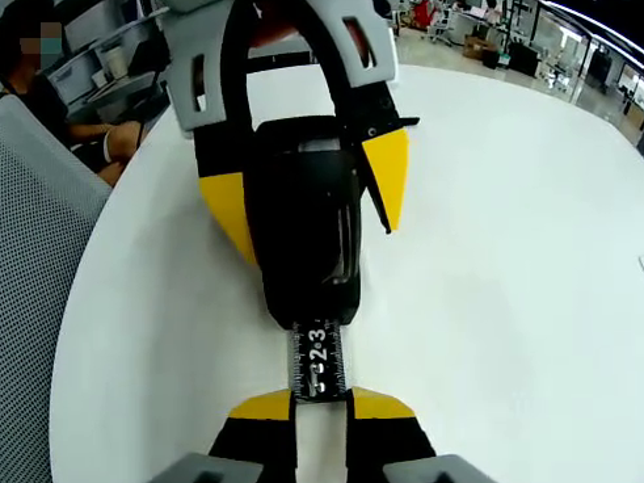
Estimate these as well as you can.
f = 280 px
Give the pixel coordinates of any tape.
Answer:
[308, 238]
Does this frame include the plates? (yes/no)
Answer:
no
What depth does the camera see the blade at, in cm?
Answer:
11.5 centimetres
